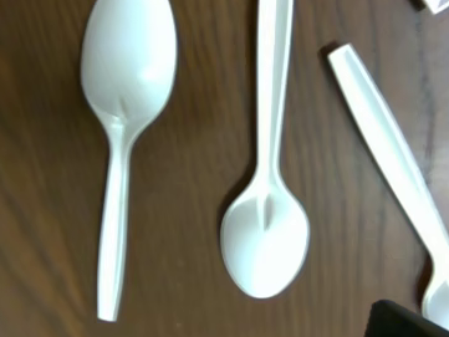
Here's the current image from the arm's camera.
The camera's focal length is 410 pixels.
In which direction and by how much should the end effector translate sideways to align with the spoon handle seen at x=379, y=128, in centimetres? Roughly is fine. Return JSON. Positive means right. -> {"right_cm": 8}
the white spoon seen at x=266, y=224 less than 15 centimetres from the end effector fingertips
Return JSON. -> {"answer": true}
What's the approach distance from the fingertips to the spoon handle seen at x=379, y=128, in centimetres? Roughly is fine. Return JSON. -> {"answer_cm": 8}
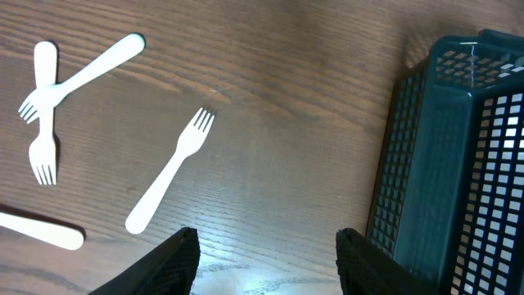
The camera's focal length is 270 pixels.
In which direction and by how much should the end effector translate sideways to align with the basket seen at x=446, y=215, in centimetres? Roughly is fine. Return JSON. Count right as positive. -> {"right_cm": 22}
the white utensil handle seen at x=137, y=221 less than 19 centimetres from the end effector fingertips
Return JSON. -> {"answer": false}
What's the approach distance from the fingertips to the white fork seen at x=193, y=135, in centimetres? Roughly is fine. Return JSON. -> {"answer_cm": 21}
